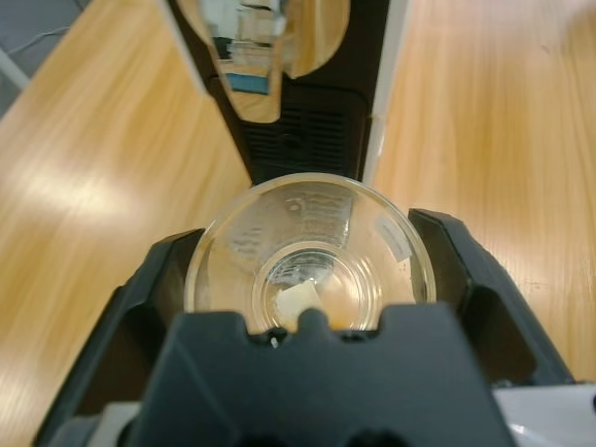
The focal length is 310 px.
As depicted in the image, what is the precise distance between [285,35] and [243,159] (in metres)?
0.119

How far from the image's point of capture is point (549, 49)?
32.3 cm

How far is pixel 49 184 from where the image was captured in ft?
1.016

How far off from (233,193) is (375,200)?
190mm

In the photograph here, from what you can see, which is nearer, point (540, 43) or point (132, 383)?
point (132, 383)

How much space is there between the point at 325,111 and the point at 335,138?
0.070 ft

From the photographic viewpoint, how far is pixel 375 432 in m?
0.039

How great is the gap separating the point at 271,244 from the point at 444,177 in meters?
0.203

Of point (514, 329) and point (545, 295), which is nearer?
point (514, 329)

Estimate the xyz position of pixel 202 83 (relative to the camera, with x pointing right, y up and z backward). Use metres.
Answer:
(-0.049, 0.072, -0.165)

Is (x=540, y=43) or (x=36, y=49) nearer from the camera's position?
(x=540, y=43)

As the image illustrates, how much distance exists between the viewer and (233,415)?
0.042 metres

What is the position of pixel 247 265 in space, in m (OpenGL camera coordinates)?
(-0.021, -0.017, -0.126)

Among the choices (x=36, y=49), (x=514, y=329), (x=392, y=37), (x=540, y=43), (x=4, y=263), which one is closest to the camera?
(x=514, y=329)

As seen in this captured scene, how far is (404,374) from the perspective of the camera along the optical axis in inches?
1.77

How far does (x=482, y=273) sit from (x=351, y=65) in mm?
103

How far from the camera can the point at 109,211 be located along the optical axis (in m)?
0.289

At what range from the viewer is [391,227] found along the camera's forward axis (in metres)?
0.115

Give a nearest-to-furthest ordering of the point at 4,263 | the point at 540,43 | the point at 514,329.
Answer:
the point at 514,329, the point at 4,263, the point at 540,43

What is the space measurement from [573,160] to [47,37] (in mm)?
2326

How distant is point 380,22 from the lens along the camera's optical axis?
118mm

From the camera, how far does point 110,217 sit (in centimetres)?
28.6

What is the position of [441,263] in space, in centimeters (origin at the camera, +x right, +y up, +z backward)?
(4.6, -1.3, -9.6)
